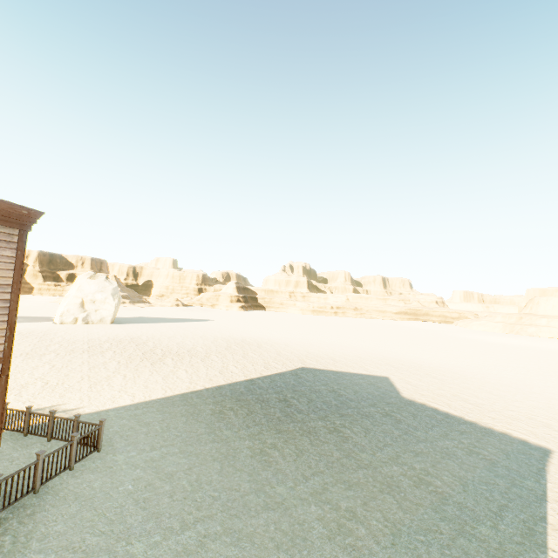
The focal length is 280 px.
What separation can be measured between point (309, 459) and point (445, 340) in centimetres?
4858

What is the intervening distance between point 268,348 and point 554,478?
74.1ft

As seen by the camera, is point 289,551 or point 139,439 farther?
point 139,439

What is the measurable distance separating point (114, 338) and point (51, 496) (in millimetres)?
24256

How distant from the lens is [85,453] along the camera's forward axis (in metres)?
9.02

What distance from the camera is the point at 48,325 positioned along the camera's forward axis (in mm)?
33938

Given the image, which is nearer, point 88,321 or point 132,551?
point 132,551

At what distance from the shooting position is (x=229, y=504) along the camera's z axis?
7.31m

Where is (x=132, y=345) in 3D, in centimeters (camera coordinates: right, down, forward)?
(-1359, 621, 2597)

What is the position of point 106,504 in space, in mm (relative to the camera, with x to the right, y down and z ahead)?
(-4328, 5664, 7012)

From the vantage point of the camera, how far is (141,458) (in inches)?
355

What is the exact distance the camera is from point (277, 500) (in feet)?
24.9

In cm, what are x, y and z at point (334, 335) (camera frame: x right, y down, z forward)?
(890, 904, 4484)

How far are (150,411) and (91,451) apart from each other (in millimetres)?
3494

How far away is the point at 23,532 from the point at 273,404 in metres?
9.73

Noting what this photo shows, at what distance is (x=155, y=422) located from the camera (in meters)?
11.5

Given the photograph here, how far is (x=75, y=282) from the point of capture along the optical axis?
3950cm

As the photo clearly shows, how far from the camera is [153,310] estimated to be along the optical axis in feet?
212

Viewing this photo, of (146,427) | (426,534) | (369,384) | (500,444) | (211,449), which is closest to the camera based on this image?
(426,534)

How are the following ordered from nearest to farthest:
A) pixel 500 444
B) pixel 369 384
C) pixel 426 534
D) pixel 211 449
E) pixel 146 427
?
1. pixel 426 534
2. pixel 211 449
3. pixel 146 427
4. pixel 500 444
5. pixel 369 384

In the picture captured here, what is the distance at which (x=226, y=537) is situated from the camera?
6309 millimetres

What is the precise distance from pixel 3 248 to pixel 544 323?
82.5 m

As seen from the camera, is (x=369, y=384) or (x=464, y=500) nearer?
(x=464, y=500)
